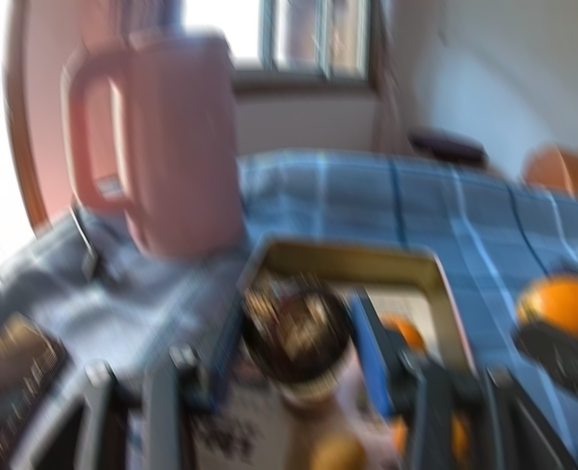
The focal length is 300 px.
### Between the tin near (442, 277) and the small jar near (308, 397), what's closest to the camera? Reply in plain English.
It's the small jar.

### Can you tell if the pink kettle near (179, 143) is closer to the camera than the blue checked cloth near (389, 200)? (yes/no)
yes

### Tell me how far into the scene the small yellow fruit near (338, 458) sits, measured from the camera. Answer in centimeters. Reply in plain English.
It's about 11.2 centimeters away.

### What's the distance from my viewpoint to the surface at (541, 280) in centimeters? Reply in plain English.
It's about 25.6 centimeters away.

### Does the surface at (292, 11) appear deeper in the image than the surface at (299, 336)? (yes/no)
yes

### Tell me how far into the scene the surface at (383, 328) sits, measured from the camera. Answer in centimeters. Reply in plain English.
It's about 9.2 centimeters away.

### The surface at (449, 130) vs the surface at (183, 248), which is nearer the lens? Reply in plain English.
The surface at (183, 248) sits closer.

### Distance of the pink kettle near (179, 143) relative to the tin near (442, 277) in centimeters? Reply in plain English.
Somewhere around 25.3 centimeters.

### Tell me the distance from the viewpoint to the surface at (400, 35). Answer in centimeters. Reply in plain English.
The camera is 204.8 centimeters from the surface at (400, 35).

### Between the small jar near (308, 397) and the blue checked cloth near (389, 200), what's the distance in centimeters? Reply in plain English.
About 29.5 centimeters apart.

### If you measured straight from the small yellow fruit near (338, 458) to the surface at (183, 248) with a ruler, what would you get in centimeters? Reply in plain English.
Estimated: 24.0 centimeters.

